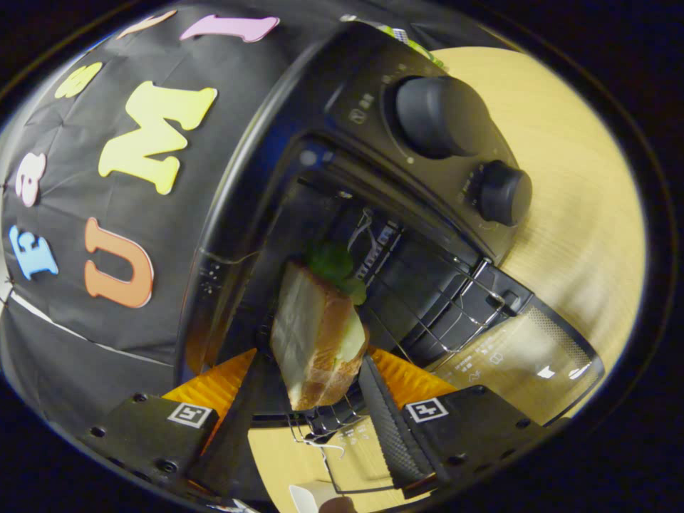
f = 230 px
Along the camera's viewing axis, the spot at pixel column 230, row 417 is 2.3 in out.
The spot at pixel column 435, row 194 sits 3.6 in from the camera.
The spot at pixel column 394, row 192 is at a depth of 3.5 in.
